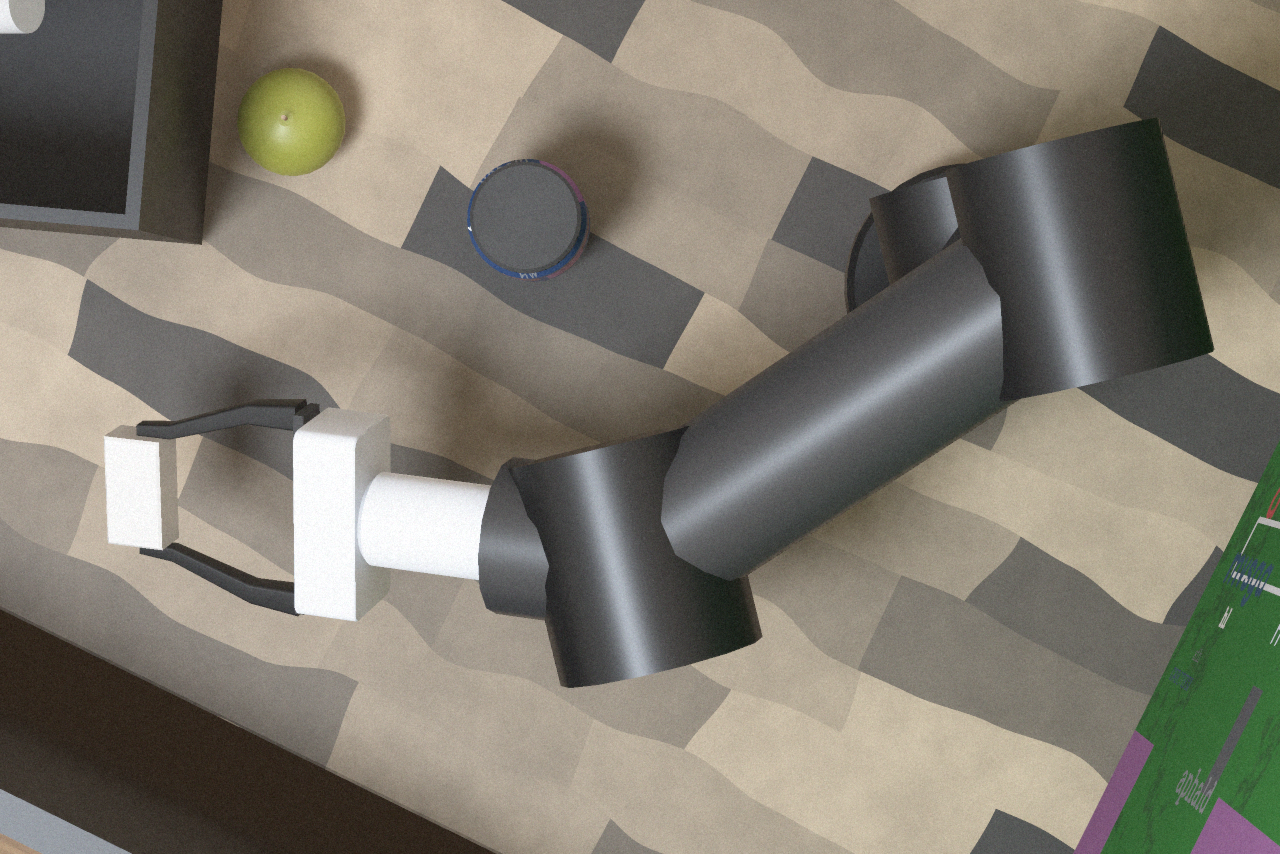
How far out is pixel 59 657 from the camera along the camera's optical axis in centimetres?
203.1

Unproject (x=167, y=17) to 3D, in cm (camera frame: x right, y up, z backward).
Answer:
(-24.3, 21.0, -164.0)

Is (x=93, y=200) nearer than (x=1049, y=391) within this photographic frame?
No

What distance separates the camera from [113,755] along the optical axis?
5.962 ft

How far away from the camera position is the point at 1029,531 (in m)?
1.83

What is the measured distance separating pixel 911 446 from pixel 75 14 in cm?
58.9

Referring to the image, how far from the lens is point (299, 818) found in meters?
1.90

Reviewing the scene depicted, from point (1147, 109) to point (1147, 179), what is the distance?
0.35 meters

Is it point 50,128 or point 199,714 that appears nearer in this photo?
point 50,128

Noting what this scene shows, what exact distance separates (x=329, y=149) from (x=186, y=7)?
0.430 feet

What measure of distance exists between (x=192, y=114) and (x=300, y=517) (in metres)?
0.26

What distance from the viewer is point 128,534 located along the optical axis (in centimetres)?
169.0

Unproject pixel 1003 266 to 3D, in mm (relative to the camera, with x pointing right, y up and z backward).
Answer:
(170, 75, -1494)

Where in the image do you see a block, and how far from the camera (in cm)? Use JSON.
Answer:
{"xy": [140, 489], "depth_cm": 168.0}

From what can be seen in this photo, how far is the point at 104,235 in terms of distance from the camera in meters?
1.81

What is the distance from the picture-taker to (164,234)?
66.63 inches

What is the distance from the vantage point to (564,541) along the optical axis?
1.57 meters

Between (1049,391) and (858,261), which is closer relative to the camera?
(1049,391)
